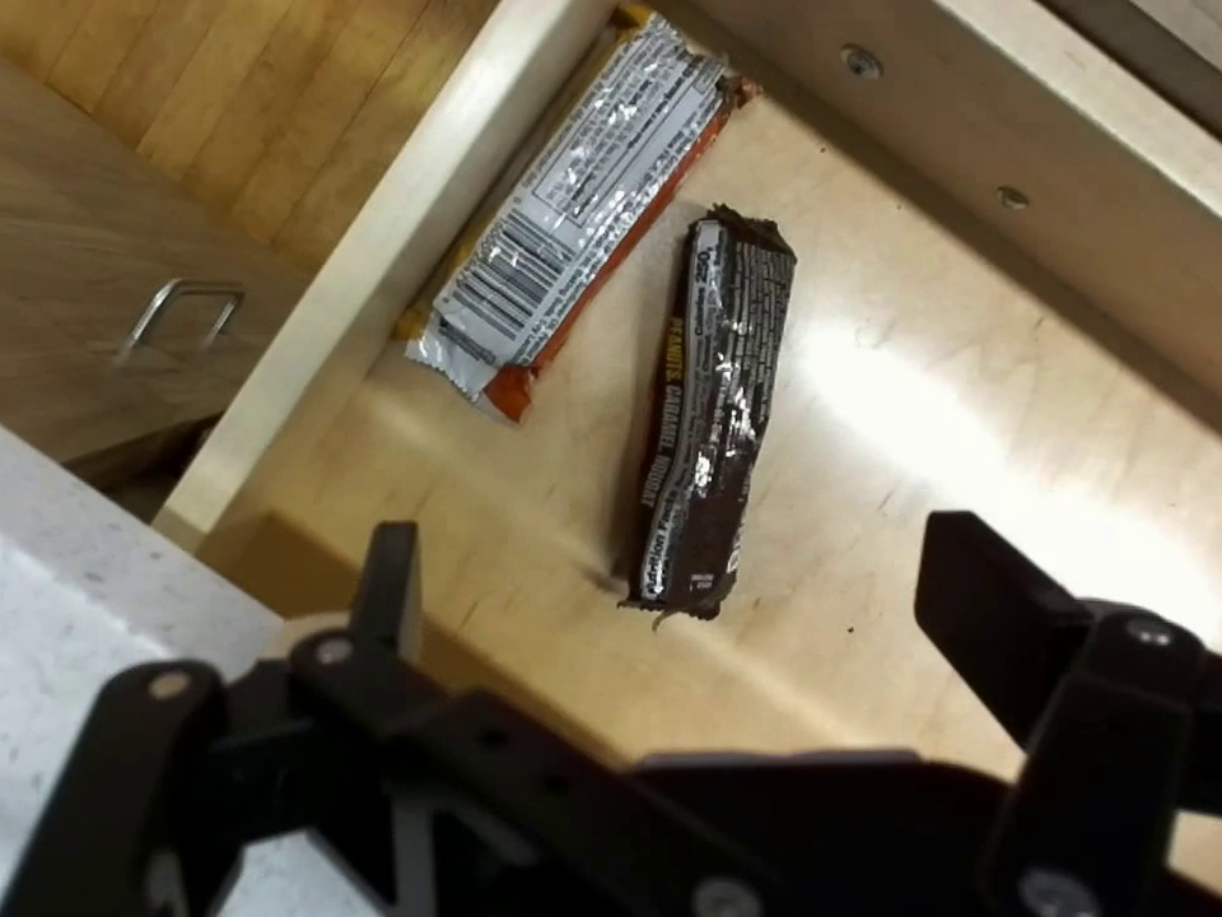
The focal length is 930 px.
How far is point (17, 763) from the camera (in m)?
0.16
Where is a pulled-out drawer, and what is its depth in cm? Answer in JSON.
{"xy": [500, 502], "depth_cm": 30.8}
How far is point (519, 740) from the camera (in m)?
0.09
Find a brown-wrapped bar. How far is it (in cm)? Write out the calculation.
Position in the image: (716, 414)
Opposite edges: (675, 613), (743, 217)
Apparent size = sqrt((743 - 675)**2 + (613 - 217)**2) = 402 px
Physical size ~ 12.0 cm
Distance = focal length * physical size / apparent size = 930 * 12.0 / 402 = 27.8 cm
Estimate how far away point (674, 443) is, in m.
0.28
